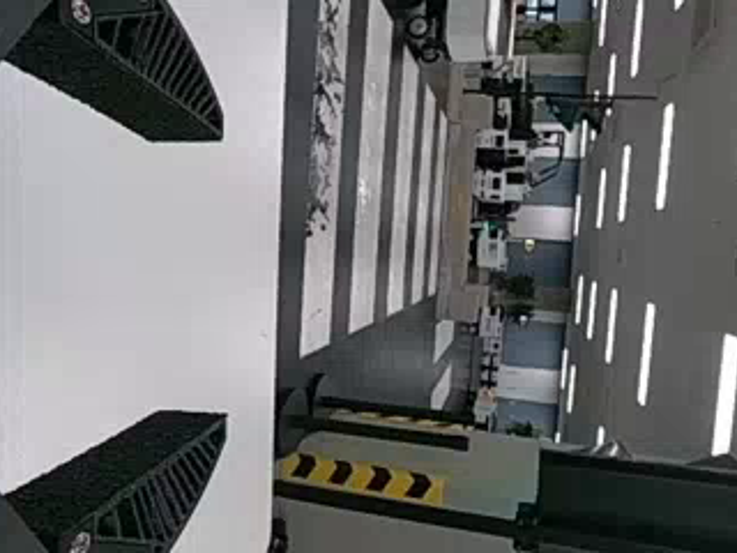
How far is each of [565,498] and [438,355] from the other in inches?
225.91

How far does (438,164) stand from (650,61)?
3.658 m

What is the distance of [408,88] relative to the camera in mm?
4279

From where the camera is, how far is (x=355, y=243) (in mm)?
3307

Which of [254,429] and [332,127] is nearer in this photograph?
[254,429]

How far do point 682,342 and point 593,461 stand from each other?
397.4cm

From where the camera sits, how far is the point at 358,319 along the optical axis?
347.6cm

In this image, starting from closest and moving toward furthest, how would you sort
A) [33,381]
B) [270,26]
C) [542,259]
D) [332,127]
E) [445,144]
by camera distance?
[33,381], [270,26], [332,127], [445,144], [542,259]

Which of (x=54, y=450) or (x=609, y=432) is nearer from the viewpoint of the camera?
(x=54, y=450)

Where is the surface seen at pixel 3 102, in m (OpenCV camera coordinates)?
(-0.219, -0.105, 0.318)

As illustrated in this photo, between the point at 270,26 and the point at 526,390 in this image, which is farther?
the point at 526,390

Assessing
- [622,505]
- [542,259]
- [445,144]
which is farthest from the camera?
[542,259]

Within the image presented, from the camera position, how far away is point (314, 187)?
2.596 meters

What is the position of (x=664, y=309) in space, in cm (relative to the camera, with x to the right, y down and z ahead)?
(329.5, 37.3, 529.3)

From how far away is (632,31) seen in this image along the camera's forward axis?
7.933 m

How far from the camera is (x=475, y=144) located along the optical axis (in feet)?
26.825

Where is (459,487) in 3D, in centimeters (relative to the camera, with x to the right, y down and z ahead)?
(42.4, 97.9, 229.3)

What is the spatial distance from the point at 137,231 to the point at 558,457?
147.4cm

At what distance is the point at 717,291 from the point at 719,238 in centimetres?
45.5

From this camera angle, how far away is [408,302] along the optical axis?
4.953 m

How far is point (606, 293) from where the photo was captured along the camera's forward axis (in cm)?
879.6

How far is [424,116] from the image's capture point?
16.310ft

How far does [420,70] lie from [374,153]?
5.361 ft
